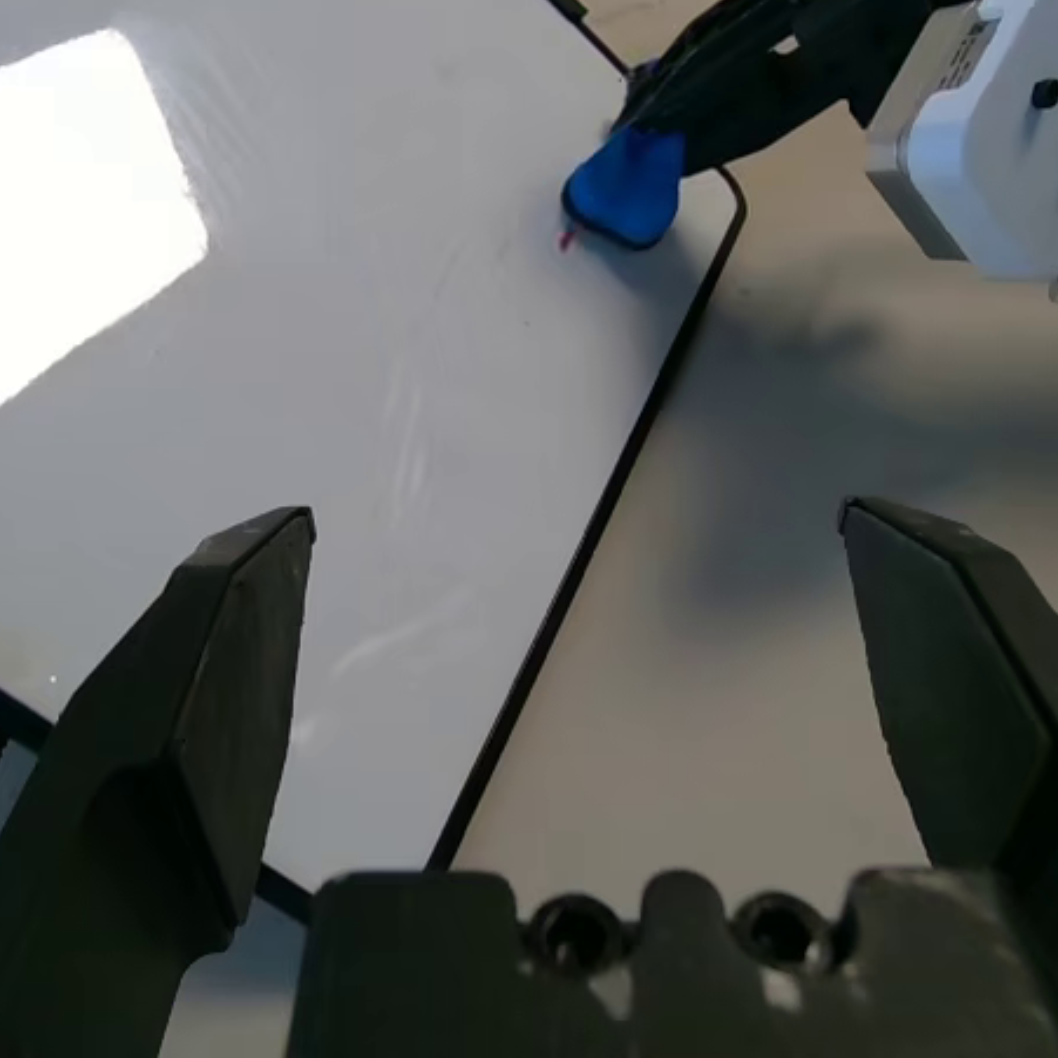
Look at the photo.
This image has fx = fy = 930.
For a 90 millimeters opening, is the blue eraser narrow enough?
yes
